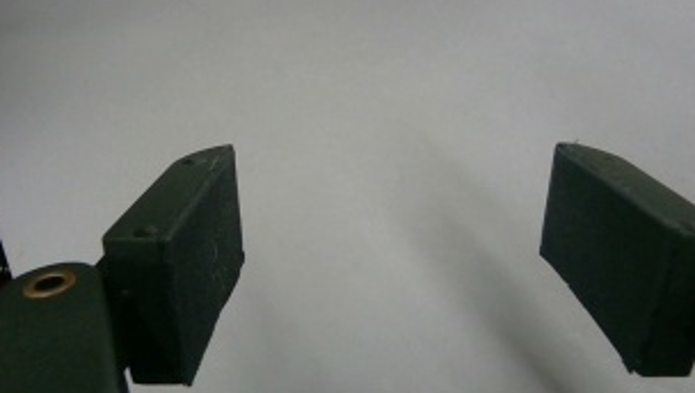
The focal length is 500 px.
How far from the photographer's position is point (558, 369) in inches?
5.13

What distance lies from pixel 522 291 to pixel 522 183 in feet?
0.113

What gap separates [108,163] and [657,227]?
210 mm

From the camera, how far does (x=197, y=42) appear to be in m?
0.233

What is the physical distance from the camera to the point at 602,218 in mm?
84

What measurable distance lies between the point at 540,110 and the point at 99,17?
23.4 centimetres

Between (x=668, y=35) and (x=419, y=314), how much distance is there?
0.124 metres

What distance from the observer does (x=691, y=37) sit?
0.517 ft

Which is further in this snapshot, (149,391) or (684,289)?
(149,391)

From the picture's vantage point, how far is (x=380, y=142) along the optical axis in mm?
178

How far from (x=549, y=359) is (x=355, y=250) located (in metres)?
0.066

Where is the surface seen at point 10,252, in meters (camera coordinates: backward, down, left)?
(-0.215, 0.024, 0.144)

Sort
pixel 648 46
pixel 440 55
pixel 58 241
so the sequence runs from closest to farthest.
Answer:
pixel 648 46 < pixel 440 55 < pixel 58 241

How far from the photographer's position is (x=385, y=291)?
15.5 centimetres

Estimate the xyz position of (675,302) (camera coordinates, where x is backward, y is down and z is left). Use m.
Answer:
(-0.071, 0.015, -0.048)

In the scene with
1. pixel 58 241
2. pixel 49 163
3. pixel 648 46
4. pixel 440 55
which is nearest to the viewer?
pixel 648 46

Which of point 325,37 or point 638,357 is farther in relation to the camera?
point 325,37

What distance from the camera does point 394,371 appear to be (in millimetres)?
144

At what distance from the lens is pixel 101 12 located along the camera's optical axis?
269 millimetres

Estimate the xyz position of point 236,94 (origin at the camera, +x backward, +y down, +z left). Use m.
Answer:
(-0.210, -0.043, 0.047)

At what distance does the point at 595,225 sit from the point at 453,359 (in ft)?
0.227

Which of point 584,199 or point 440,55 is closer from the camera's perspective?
point 584,199

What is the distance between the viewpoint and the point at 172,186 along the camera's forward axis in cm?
8.6
